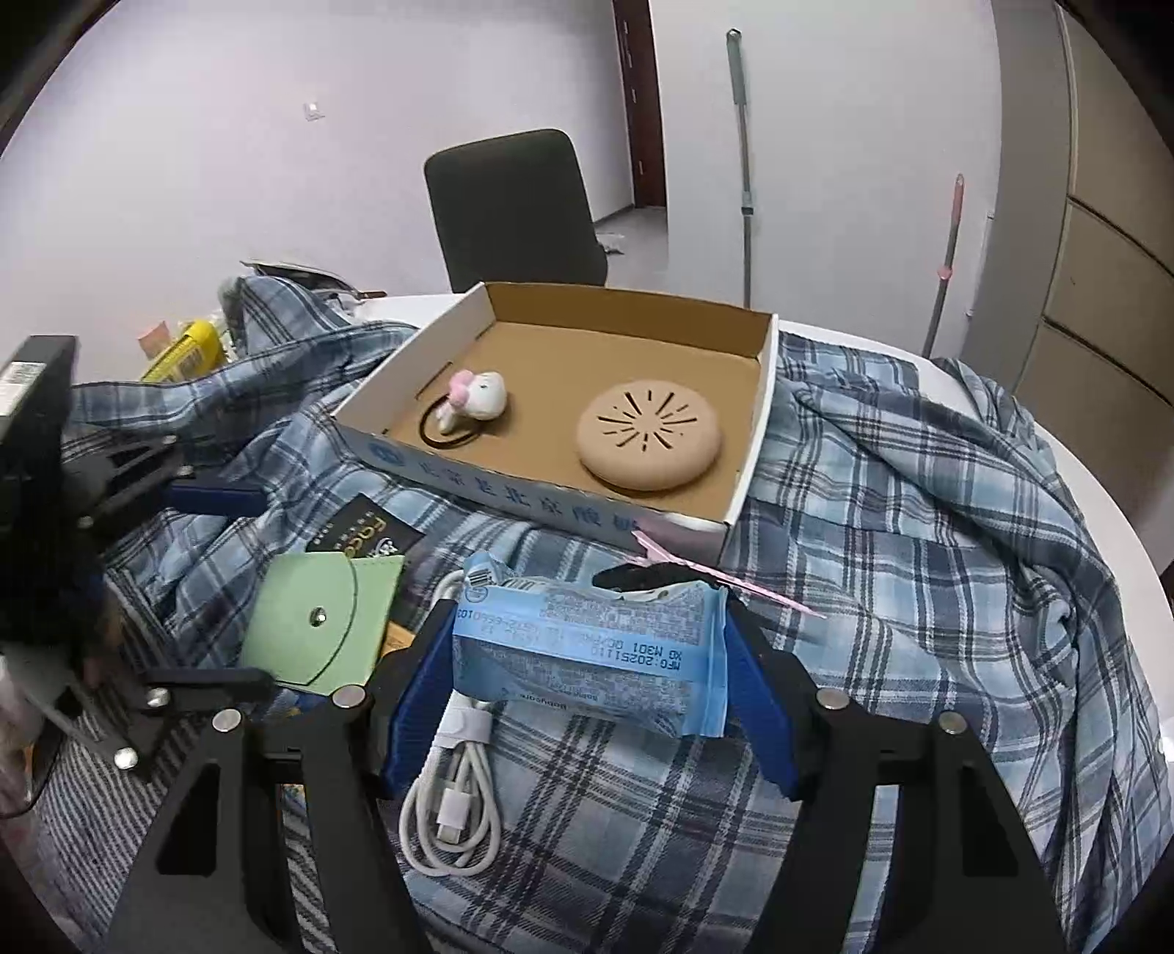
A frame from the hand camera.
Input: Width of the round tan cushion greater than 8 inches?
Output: no
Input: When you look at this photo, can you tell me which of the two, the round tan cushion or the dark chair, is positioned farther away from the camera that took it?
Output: the dark chair
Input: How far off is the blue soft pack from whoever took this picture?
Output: 4.0 inches
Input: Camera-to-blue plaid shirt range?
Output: 7.8 inches
